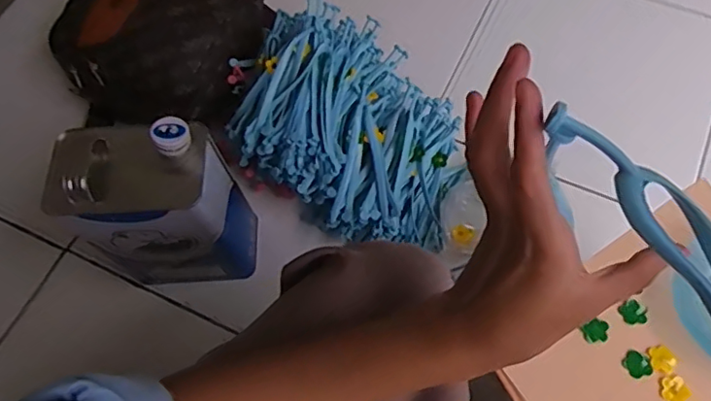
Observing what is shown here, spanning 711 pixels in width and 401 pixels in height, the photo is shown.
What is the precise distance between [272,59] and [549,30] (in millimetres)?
482

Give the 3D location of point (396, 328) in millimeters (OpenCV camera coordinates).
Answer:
(23, 72, 315)

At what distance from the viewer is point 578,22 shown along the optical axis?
942 mm

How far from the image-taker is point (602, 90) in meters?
0.94

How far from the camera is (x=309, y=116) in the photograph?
2.409 ft

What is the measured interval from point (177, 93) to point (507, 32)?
54.1 centimetres

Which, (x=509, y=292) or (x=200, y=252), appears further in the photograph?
(x=200, y=252)

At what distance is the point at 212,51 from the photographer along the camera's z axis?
2.620 ft

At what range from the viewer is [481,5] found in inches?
37.49

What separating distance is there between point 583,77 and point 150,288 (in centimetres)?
75.3

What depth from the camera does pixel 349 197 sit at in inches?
29.67

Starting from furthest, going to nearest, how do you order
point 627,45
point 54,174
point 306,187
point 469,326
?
point 627,45 → point 306,187 → point 54,174 → point 469,326

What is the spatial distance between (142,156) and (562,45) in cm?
69.0

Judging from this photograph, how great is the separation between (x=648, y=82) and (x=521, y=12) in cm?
24.0

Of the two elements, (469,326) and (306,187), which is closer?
(469,326)

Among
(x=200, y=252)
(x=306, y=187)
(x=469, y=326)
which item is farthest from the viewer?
(x=306, y=187)

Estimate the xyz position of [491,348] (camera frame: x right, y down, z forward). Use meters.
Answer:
(0.070, 0.076, 0.288)

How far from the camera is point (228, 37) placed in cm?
81.0

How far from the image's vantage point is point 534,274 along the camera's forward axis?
255 millimetres

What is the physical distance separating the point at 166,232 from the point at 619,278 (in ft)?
1.61

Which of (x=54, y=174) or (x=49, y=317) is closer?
(x=54, y=174)

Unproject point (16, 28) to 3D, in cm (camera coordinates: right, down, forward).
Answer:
(-56.5, -28.6, 96.4)

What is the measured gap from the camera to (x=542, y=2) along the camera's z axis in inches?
37.77
